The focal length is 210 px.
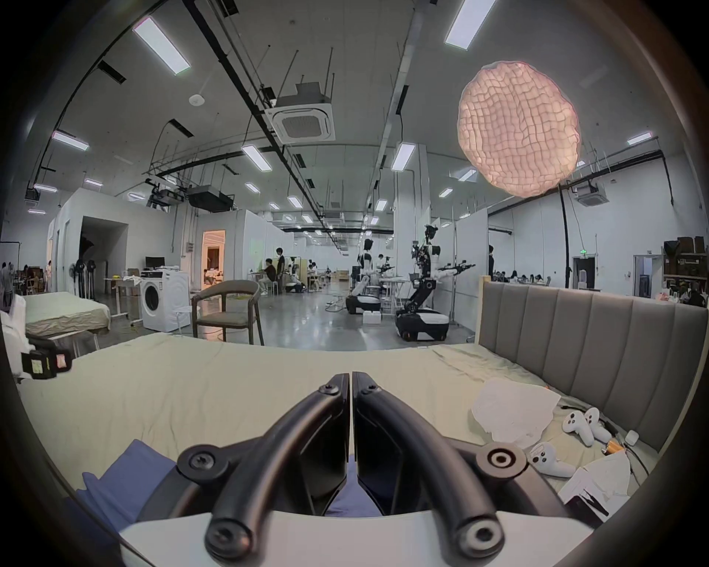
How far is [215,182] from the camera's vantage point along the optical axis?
5.770 meters

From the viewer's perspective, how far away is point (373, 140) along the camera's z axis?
18.157 feet

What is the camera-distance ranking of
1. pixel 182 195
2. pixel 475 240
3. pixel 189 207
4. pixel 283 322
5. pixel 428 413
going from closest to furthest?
pixel 428 413
pixel 475 240
pixel 283 322
pixel 182 195
pixel 189 207

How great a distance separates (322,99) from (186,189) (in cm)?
593.0

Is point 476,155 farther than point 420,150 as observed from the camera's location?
No

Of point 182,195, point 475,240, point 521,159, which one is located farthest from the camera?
point 182,195

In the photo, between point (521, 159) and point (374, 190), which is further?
point (374, 190)

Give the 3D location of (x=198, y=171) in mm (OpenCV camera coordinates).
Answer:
(-5705, -4121, 5548)

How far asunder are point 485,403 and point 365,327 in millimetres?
2858

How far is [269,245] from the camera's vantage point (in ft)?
24.106

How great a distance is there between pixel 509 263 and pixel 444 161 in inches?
200.98

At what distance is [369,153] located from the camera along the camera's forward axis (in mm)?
6099

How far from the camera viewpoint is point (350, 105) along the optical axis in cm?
395.7

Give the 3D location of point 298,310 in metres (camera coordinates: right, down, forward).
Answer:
(-1.255, 0.587, 4.514)

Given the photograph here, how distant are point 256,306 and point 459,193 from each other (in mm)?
8554

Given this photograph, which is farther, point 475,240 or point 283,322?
point 283,322

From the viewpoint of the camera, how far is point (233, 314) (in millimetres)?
1684

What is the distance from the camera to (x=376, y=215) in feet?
25.896

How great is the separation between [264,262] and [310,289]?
1994 mm

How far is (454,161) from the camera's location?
600.9 centimetres

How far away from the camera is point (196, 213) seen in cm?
626.9

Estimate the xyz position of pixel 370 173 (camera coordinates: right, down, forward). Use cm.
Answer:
(58.6, -405.4, 698.9)

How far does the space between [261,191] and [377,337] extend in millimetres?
7680
